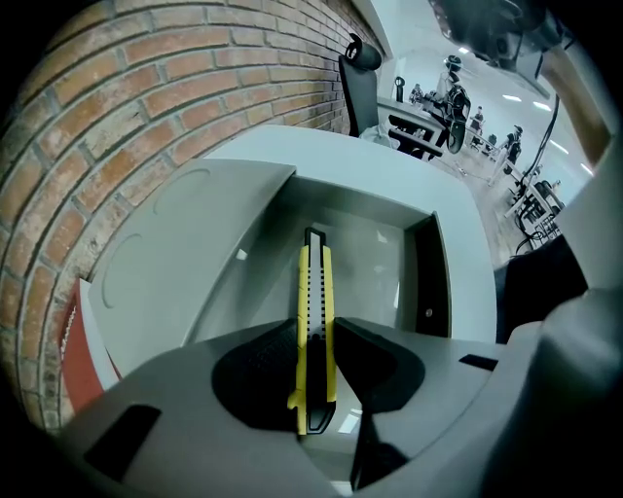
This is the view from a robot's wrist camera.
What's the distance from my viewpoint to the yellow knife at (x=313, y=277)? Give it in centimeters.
~11cm
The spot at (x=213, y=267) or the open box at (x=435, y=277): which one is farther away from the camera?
the open box at (x=435, y=277)
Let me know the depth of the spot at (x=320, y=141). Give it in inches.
~11in
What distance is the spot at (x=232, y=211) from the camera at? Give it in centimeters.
~11cm
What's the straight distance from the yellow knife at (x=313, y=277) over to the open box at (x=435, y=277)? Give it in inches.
~4in
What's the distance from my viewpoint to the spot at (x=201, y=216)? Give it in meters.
~0.10m
